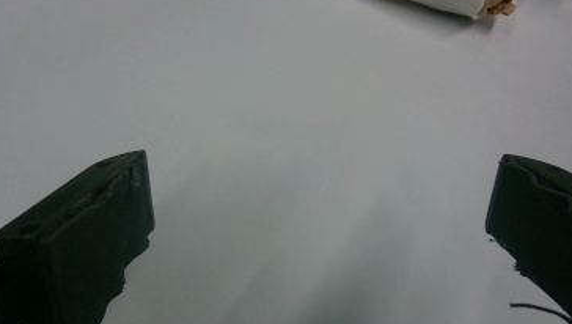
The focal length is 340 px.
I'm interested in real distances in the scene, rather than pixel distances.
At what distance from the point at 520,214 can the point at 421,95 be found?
0.139 metres

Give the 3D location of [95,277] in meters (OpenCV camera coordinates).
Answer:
(-0.036, 0.022, 0.065)

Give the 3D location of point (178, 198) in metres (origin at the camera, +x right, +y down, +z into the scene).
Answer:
(-0.049, 0.017, 0.155)

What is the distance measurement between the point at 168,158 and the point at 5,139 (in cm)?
8.2

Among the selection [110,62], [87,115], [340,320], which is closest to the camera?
[340,320]

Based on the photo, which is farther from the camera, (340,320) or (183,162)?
(183,162)

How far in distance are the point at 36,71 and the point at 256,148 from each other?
0.140 m

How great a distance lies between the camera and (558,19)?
26.2cm

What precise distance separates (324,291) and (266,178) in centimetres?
5.7

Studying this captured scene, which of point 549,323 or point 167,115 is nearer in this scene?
point 549,323

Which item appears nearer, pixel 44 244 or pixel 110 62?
pixel 44 244

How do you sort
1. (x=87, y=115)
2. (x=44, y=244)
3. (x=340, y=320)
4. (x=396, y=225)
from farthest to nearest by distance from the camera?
(x=87, y=115) > (x=396, y=225) > (x=340, y=320) > (x=44, y=244)

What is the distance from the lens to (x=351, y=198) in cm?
16.1

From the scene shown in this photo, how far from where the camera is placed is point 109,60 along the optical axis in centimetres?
20.5

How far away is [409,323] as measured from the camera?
0.432ft

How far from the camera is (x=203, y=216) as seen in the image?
0.497ft

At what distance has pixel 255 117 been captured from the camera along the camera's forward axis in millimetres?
186

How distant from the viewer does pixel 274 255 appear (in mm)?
143

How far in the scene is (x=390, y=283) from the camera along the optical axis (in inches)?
5.50

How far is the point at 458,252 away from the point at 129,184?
13.7 cm

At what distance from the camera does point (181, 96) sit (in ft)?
0.628

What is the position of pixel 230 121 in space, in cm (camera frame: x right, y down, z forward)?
(-3.0, -2.2, 18.3)

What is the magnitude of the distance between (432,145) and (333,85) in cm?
6.6
